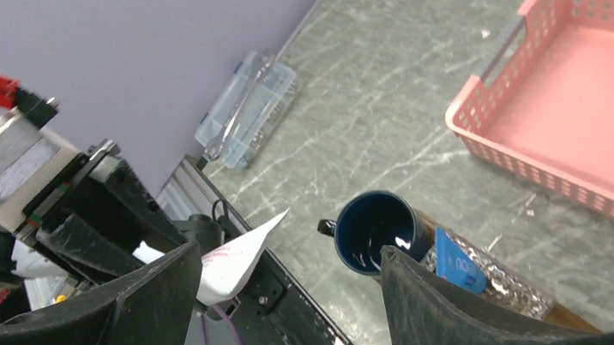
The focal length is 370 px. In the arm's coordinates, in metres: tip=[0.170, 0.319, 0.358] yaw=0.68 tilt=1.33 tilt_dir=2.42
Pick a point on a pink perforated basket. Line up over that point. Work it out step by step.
Pink perforated basket: at (556, 120)
Going straight down, the gripper lands at: (468, 322)
Offset right in the image ≈ 0.133 m
Offset up in the image ≈ 0.214 m
Image right, in the arm's axes = (cos(yaw), sin(yaw)) = (cos(0.68), sin(0.68)) = (0.778, 0.629)
Image up, in the arm's axes = (-sin(yaw), cos(yaw)) = (-0.629, 0.778)
Move = offset right * image right + offset up * image up = 0.133 * (0.778, 0.629) + 0.214 * (-0.629, 0.778) = (-0.031, 0.250) m
Target = tip + move = (0.170, 0.319) + (-0.031, 0.250) = (0.139, 0.569) m
Distance to move = sqrt((-0.031)^2 + 0.250^2) = 0.252 m
Lined up to begin with (within 0.02 m)? 0.252 >= 0.02, so no
